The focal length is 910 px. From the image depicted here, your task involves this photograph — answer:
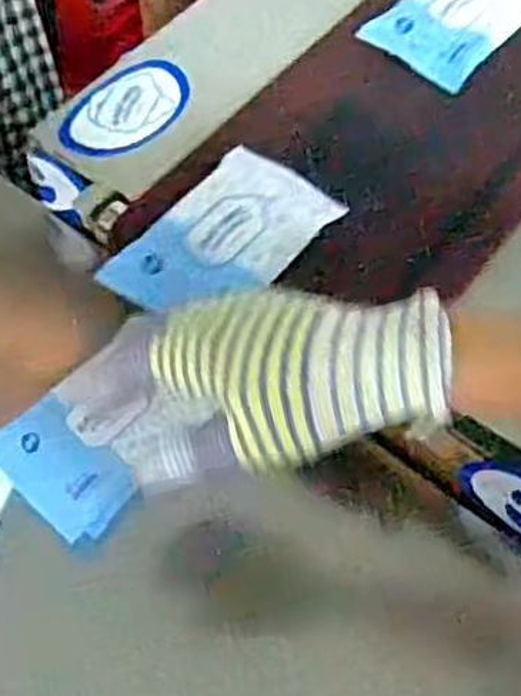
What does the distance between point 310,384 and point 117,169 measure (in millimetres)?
198

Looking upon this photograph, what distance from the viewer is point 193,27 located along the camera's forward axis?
74.0 cm

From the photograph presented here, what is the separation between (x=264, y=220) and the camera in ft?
1.836

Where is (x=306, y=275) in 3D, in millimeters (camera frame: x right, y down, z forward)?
(29, -46, 570)

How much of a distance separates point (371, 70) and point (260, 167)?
0.449ft

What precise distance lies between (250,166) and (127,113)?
0.370ft

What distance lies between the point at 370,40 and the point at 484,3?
104 mm

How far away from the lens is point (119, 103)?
65.1cm

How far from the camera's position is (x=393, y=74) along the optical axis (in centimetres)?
66.0

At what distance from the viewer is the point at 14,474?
0.566 metres

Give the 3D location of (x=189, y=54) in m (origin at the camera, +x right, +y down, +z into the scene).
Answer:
(-0.057, -0.237, 0.727)

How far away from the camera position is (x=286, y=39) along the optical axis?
736mm

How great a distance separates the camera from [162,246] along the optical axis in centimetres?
55.0

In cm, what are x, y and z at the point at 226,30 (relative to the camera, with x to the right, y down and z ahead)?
(-2.8, -25.9, 73.2)

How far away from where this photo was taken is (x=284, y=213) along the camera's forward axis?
1.856 feet

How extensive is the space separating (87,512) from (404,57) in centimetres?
39.4

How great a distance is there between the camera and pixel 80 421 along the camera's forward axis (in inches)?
21.78

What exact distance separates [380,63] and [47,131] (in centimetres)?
24.7
